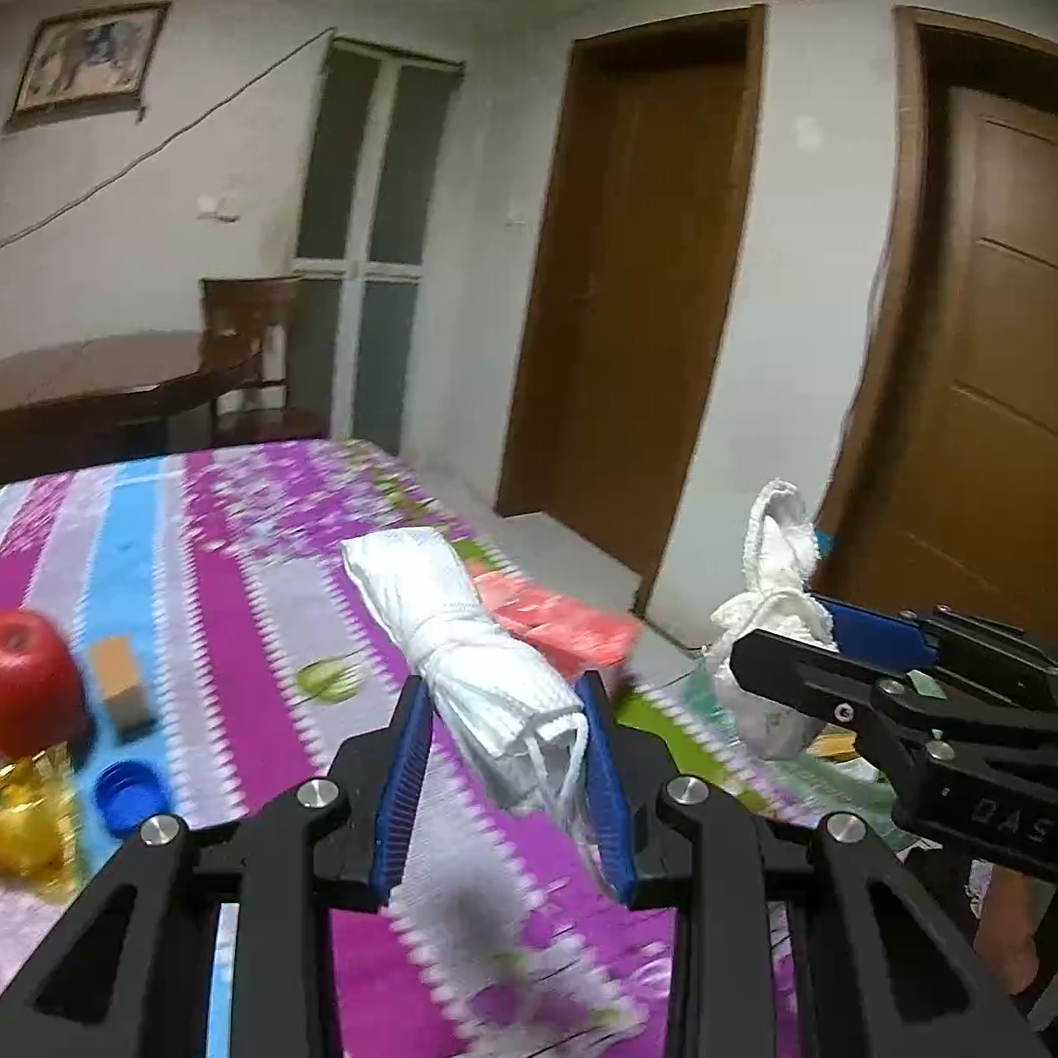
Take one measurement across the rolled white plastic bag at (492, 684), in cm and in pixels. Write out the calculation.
Actual span: about 2.5 cm
Edge pixels: (443, 719), (539, 653)
Span in pixels = sqrt((539 - 443)^2 + (719 - 653)^2) = 116 px
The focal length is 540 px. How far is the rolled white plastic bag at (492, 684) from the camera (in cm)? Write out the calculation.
Depth = focal length * actual span / span in pixels = 540 * 2.5 / 116 = 11.6 cm
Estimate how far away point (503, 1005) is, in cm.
14.7
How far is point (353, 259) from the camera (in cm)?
203.3
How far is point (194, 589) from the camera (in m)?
0.345
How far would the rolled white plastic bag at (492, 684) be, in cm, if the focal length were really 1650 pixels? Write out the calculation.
Depth = focal length * actual span / span in pixels = 1650 * 2.5 / 116 = 35.6 cm
